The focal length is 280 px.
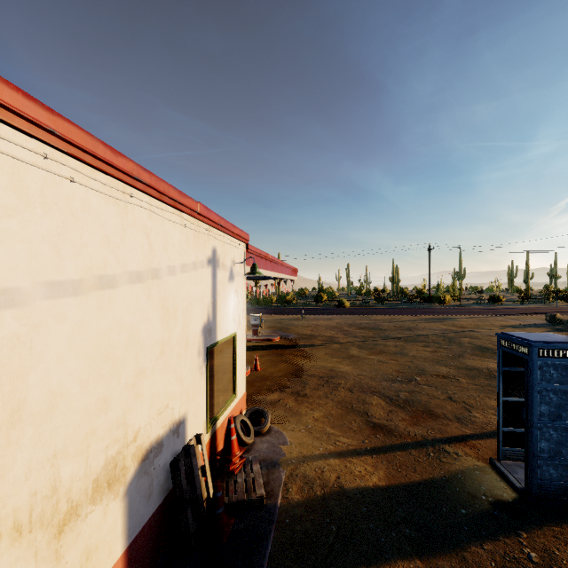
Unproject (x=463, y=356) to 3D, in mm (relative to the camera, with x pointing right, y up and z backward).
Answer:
(8701, -3502, -13750)

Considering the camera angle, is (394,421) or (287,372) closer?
(394,421)

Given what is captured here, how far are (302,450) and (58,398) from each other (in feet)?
17.5

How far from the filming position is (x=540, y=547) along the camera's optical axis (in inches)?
157

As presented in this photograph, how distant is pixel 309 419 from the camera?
773cm

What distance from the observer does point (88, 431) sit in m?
2.64

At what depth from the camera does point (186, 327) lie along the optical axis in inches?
177

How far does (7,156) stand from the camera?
197 cm

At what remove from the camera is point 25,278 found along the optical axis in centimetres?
209

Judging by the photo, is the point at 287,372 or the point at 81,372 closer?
the point at 81,372

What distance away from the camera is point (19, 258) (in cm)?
204

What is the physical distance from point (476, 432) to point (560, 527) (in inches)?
113

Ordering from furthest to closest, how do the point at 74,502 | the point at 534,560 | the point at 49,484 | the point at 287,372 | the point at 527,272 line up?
the point at 527,272 → the point at 287,372 → the point at 534,560 → the point at 74,502 → the point at 49,484

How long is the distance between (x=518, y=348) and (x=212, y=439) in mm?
5892

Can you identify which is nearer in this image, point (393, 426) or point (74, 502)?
point (74, 502)

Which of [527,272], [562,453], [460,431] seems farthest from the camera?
[527,272]

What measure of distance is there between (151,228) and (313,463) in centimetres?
539

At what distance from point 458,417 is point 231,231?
785 cm

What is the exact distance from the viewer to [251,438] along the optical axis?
644 cm

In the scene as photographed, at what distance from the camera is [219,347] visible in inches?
237

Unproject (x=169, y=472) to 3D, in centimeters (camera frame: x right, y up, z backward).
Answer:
(-161, -265, -399)

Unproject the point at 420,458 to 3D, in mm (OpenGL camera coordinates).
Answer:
(2895, -3706, -6035)

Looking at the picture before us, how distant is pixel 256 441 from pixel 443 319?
23204 mm
